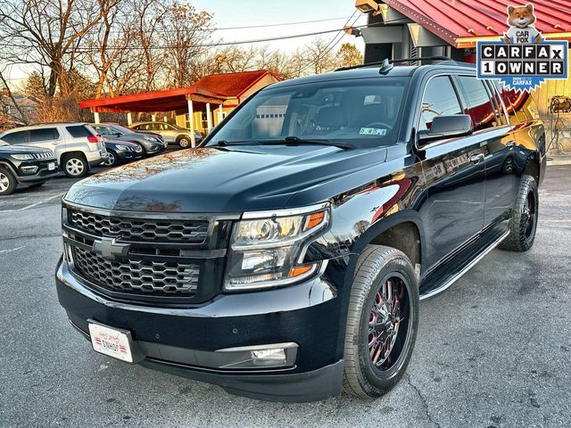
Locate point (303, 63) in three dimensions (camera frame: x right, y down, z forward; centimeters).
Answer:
(195, -1606, 5253)

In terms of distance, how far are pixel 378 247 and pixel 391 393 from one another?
2.72 ft

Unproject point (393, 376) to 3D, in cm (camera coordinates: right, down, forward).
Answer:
(59, 89, 270)

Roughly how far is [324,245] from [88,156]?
46.2 feet

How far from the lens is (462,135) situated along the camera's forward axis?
3.66 metres

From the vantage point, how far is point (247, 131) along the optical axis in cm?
383

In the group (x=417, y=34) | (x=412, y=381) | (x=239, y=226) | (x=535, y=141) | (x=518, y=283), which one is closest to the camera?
(x=239, y=226)

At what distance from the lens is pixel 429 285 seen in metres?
3.31

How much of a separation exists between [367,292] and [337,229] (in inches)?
14.3

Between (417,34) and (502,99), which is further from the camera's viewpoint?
(417,34)

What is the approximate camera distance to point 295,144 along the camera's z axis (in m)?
3.30

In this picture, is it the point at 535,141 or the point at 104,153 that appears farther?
the point at 104,153

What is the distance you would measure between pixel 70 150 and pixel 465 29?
1134 centimetres

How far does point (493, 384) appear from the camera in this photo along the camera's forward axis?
2.77 meters

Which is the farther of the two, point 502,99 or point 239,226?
point 502,99

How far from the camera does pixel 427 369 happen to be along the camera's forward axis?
117 inches

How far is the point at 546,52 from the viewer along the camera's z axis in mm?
12172

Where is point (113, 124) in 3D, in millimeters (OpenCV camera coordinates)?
(-7061, -3686, 20219)

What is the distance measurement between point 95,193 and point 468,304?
9.73 ft

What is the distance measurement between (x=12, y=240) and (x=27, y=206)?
348 centimetres

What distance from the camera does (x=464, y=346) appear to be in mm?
3254

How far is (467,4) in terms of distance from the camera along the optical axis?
46.9 ft

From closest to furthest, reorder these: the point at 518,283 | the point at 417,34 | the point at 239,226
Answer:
1. the point at 239,226
2. the point at 518,283
3. the point at 417,34
